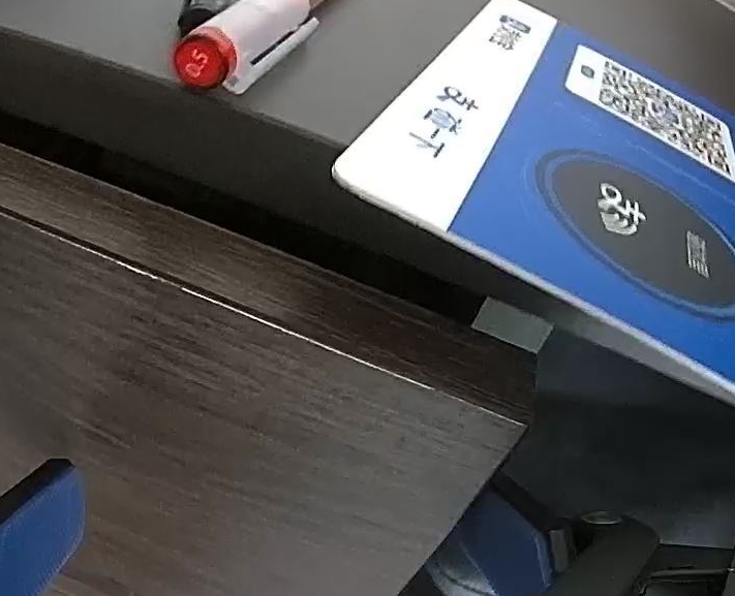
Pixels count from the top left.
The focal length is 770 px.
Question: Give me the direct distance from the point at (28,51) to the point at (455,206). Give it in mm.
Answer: My estimate is 83 millimeters.

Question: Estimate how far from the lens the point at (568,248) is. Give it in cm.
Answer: 12.6 centimeters or so.

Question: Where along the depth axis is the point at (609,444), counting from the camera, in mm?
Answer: About 408 millimeters from the camera.

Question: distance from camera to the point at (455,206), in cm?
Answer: The camera is 12.4 centimeters from the point at (455,206).

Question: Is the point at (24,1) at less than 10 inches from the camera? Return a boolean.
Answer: true

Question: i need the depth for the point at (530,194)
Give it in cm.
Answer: Estimated at 13.5 centimeters.

